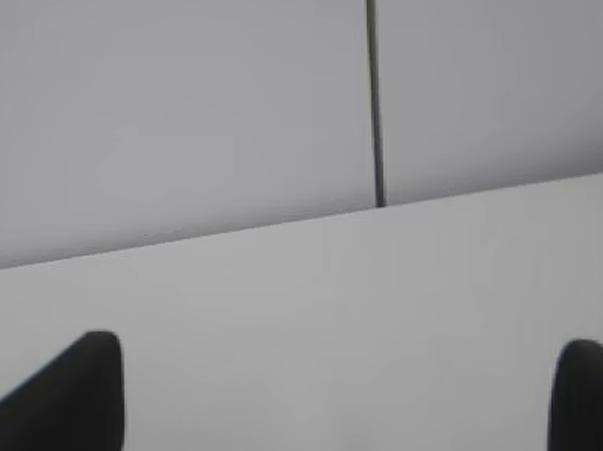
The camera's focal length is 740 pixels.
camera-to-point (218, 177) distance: 21.1 in
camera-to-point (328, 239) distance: 20.5 in
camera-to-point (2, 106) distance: 19.2 in
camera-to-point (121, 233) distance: 21.8 in
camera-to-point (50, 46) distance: 18.5 in
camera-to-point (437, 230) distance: 20.3 in
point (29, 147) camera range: 19.9 in
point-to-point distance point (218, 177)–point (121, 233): 3.3 in
